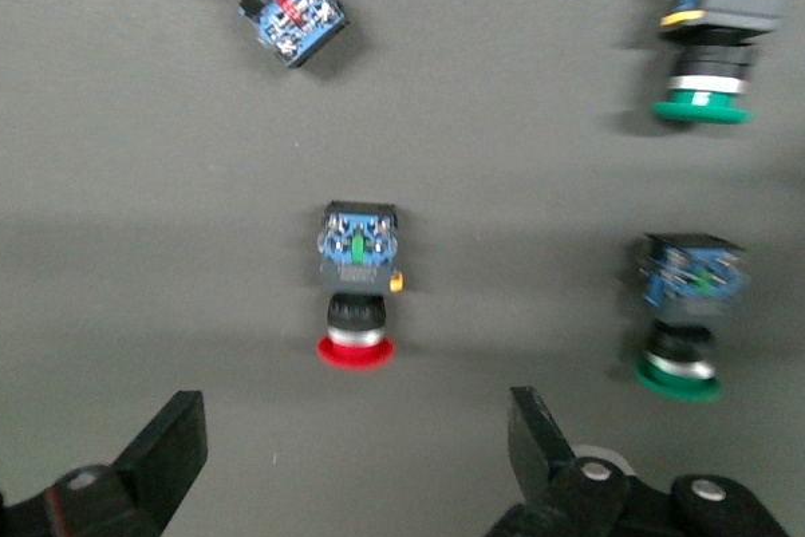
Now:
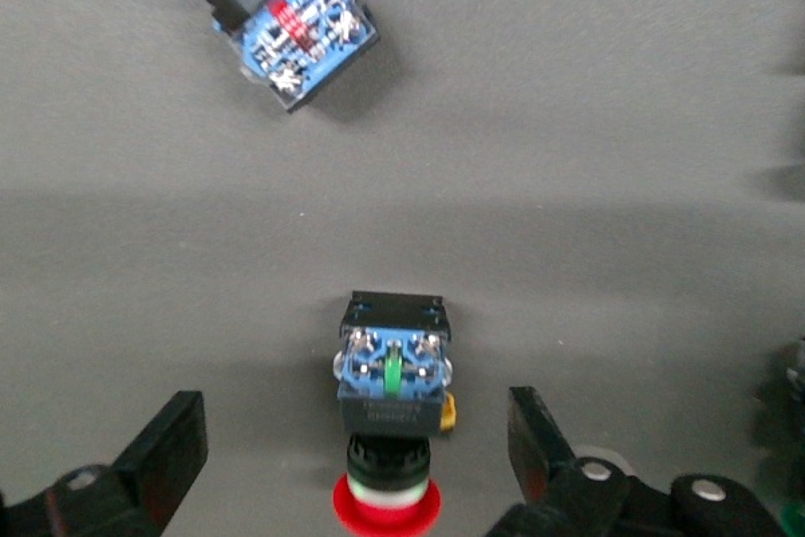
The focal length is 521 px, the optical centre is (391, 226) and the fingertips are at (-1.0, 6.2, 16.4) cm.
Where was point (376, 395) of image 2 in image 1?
[346, 263]
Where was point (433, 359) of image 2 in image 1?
[384, 237]
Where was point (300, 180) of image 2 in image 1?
[295, 120]
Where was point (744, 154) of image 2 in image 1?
[595, 102]
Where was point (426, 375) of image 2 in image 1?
[380, 249]
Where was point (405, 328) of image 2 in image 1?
[365, 214]
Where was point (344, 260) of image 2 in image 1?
[326, 176]
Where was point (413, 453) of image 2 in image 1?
[372, 305]
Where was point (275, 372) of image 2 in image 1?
[275, 262]
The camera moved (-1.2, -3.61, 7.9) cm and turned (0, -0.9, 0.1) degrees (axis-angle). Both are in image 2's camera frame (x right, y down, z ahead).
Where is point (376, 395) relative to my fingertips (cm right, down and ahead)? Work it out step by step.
Same point in image 1: (346, 263)
Lens distortion: small
Without the rotation = (346, 263) rotated by (0, 0.9, -0.1) degrees = (354, 263)
Disparity in y = 263 - 395 = -132 px
Pixels from centre = 263 - 226 = 37 px
Depth = (focal length × move down - pixels from centre × move ahead) / disparity = (521 × (-3.61) - 37 × 7.9) / (-132) = (-1880.81 - 292.3) / (-132) = -2173.11 / (-132) = 16.5 cm
Right of the camera = (x - centre x) × depth / focal length = (376 - 391) × 16.5 / 521 = -0.5 cm
Down from the camera = (y - centre y) × depth / focal length = (395 - 226) × 16.5 / 521 = 5.4 cm
Offset = (right, down, depth) - fingertips = (-0.5, 5.4, 16.5) - (-1.0, 6.2, 16.4) = (0.5, -0.8, 0.1) cm
Between the fingers? yes
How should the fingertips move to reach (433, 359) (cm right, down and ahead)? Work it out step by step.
Same point in image 1: (384, 237)
Lens distortion: small
Without the rotation = (384, 237) rotated by (0, 0.9, -0.1) degrees = (392, 237)
Disparity in y = 237 - 359 = -122 px
Pixels from centre = 237 - 226 = 11 px
Depth = (focal length × move down - pixels from centre × move ahead) / disparity = (521 × (-3.61) - 11 × 7.9) / (-122) = (-1880.81 - 86.9) / (-122) = -1967.71 / (-122) = 16.1 cm
Right of the camera = (x - centre x) × depth / focal length = (433 - 391) × 16.1 / 521 = 1.3 cm
Down from the camera = (y - centre y) × depth / focal length = (359 - 226) × 16.1 / 521 = 4.1 cm
Offset = (right, down, depth) - fingertips = (1.3, 4.1, 16.1) - (-1.0, 6.2, 16.4) = (2.3, -2.1, -0.3) cm
Between the fingers? no
